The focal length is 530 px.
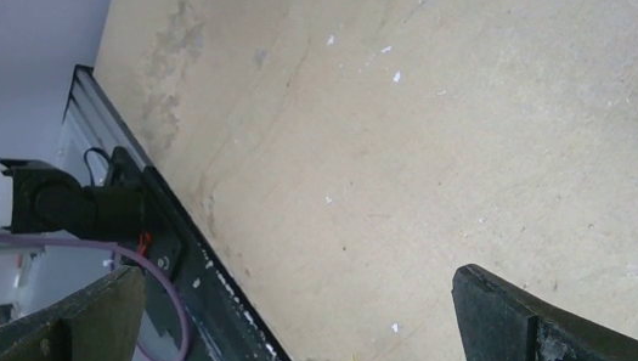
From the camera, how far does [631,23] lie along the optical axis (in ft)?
0.834

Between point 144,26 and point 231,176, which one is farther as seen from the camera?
point 144,26

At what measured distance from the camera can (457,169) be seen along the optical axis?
31.7cm

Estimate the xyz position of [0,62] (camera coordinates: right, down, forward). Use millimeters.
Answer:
(-425, -157, 693)

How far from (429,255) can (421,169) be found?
0.054 meters

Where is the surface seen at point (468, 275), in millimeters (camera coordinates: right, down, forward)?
(40, 25, 140)

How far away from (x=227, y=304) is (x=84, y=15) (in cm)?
48.1

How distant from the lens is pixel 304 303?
15.99 inches

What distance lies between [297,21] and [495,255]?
0.242m

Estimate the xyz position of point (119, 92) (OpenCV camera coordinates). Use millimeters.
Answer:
(-253, -111, 666)

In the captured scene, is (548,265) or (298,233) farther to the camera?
(298,233)

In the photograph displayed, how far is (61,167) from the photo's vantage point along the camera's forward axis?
0.802 m

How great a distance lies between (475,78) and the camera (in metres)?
0.311

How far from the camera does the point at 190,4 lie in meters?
0.546

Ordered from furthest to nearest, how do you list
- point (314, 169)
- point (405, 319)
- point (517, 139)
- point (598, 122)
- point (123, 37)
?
point (123, 37)
point (314, 169)
point (405, 319)
point (517, 139)
point (598, 122)

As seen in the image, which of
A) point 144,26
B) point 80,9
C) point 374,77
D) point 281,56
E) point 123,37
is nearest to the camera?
point 374,77

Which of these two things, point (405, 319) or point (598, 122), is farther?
point (405, 319)

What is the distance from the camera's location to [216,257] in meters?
0.502

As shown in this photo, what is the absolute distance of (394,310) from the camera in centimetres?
34.4

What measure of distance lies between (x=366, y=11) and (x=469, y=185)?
0.147 m

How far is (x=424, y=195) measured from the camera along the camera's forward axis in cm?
33.2

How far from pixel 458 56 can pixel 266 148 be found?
186 millimetres

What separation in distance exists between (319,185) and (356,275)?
7.5 centimetres
